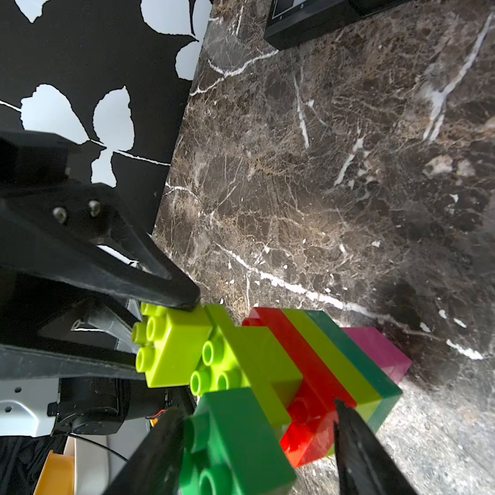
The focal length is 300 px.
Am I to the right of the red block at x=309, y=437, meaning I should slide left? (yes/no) No
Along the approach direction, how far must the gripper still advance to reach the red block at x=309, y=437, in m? 0.012 m
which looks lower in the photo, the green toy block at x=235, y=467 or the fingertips The green toy block at x=235, y=467
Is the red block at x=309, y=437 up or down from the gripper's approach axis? Down
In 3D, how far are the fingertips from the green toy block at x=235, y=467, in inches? 0.7 in
